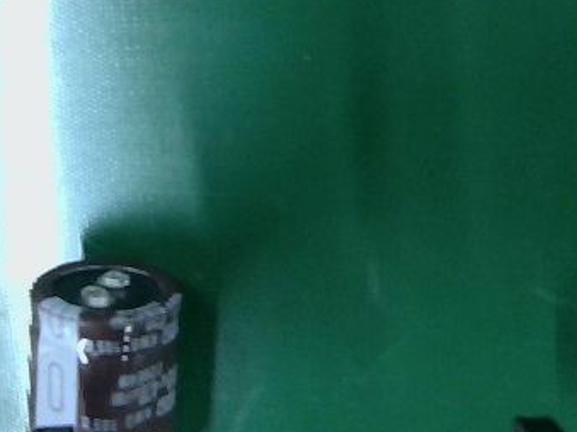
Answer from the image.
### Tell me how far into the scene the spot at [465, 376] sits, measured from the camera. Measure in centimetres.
Around 17.4 cm

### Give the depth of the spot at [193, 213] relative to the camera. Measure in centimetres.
Around 16.7 cm

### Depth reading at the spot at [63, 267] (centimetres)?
Around 16.7 cm

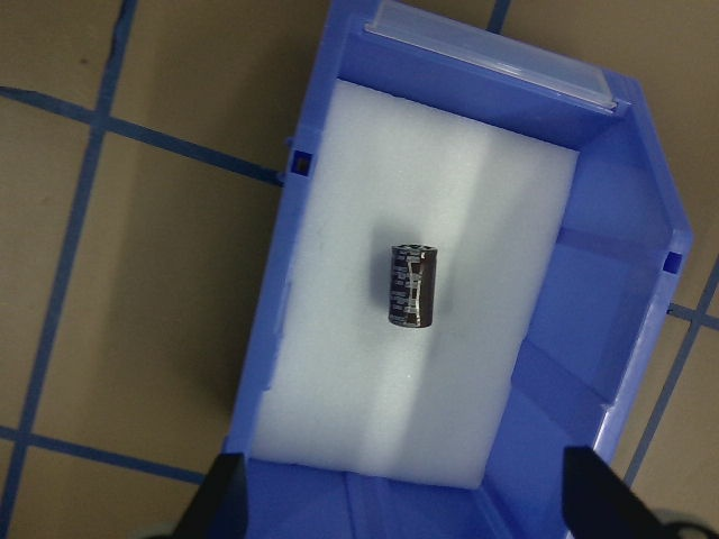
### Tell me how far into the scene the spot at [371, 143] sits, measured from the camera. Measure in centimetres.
Around 33.8 cm

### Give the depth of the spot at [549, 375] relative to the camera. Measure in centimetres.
Around 34.5 cm

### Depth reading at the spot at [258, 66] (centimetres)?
Around 32.8 cm

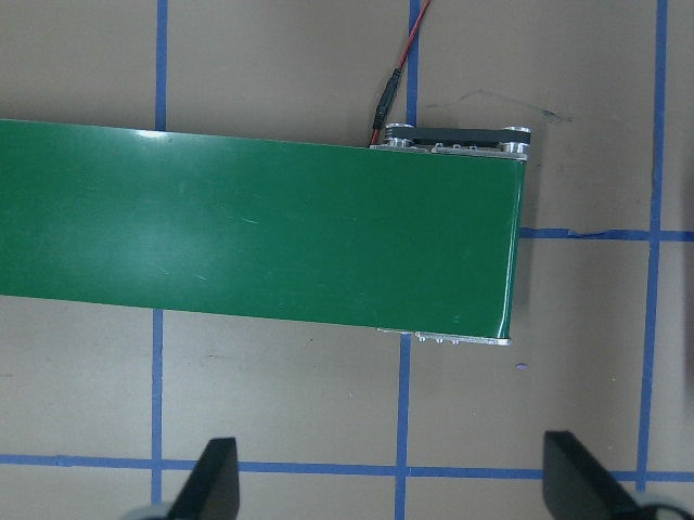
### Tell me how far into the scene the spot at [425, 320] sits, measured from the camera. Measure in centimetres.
Around 41.9 cm

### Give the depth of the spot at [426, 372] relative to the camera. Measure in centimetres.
Around 49.0 cm

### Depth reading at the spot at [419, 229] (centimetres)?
Around 41.7 cm

